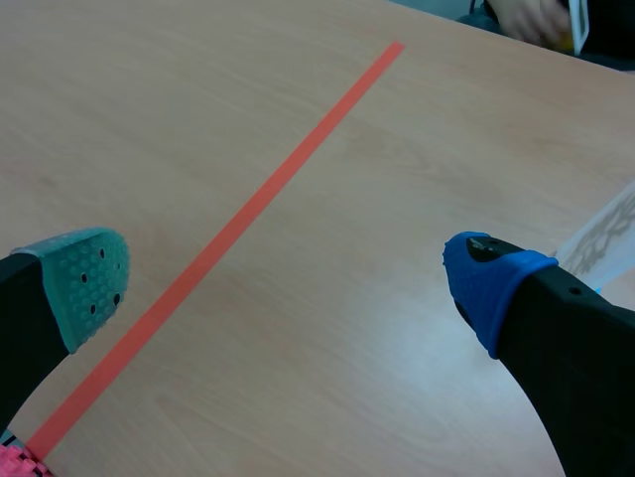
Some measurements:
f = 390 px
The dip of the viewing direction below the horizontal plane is 59°.
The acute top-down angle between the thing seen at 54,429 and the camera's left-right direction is 57°.
